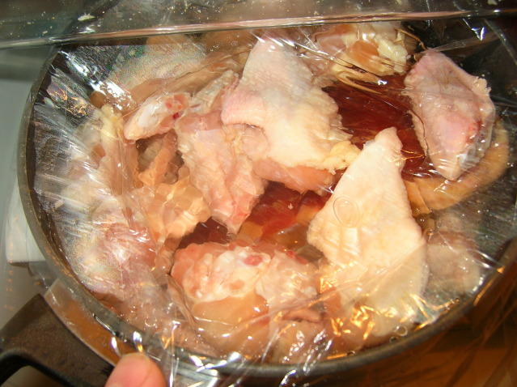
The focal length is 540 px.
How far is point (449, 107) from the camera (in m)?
0.286
